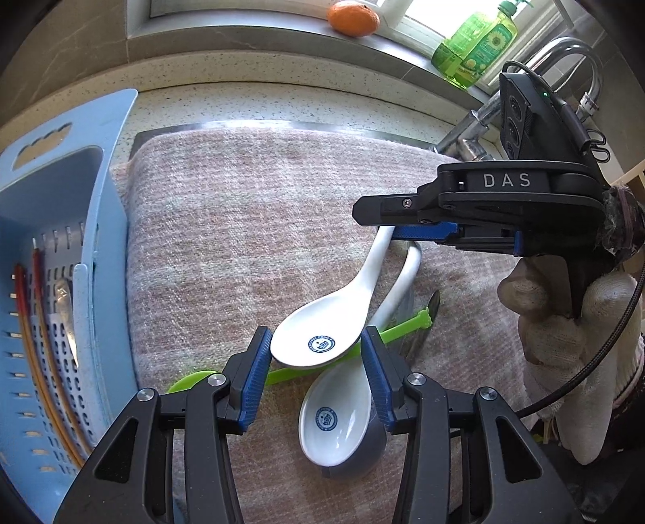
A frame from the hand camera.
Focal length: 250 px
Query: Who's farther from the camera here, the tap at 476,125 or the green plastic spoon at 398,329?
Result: the tap
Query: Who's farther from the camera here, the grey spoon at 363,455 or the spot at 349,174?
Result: the spot at 349,174
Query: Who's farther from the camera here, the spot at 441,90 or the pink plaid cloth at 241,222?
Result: the spot at 441,90
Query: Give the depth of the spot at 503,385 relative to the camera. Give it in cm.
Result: 18.3 cm
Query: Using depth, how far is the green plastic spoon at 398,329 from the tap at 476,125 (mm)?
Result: 285 mm
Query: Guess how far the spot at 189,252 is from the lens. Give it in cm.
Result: 13.4 cm
